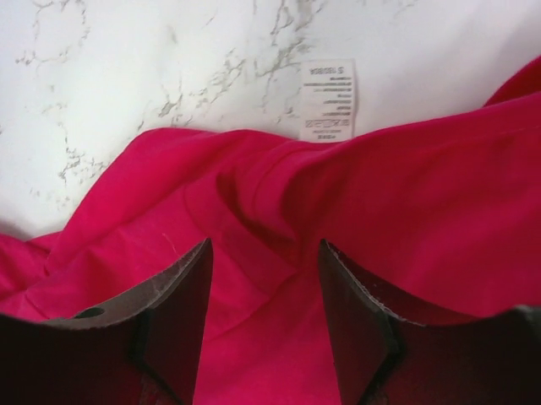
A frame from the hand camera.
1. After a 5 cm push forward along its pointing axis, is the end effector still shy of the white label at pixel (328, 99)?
yes
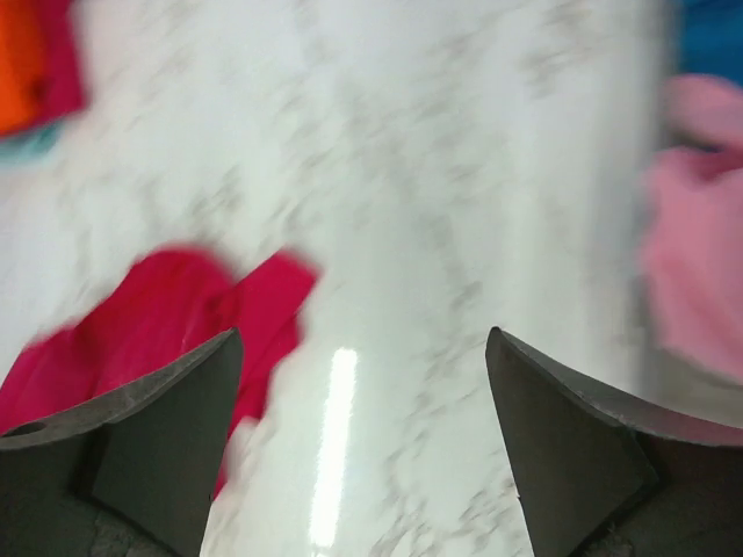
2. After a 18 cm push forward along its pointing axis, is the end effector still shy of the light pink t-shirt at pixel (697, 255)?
no
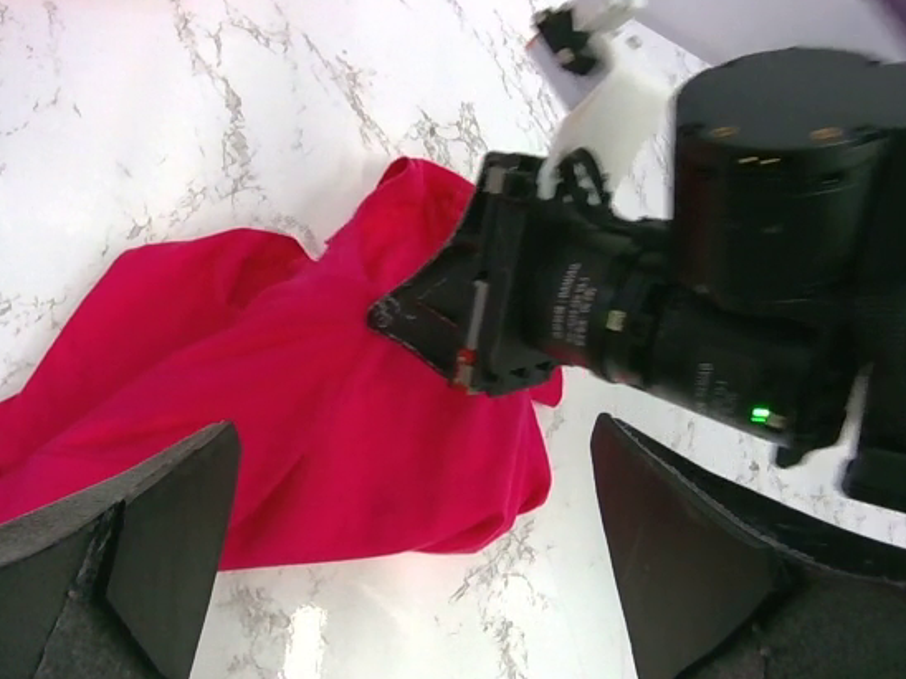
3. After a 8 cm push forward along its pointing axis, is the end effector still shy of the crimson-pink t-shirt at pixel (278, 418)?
yes
